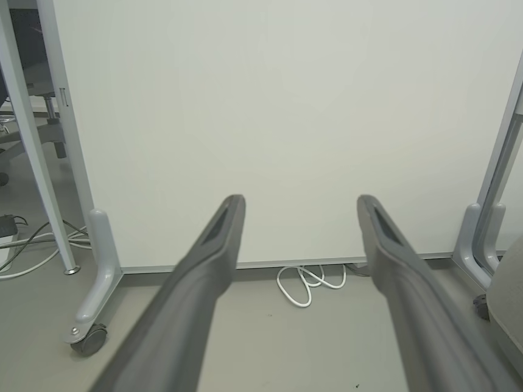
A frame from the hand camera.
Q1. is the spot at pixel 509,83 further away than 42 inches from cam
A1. no

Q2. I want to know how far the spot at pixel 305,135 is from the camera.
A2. Depth: 25.9 inches.

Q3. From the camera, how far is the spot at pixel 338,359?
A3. 24.8 inches from the camera.

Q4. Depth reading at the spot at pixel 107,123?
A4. Its depth is about 25.8 inches.

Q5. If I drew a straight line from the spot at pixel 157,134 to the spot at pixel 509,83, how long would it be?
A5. Estimated: 31.7 inches.

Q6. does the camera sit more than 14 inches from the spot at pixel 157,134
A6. yes

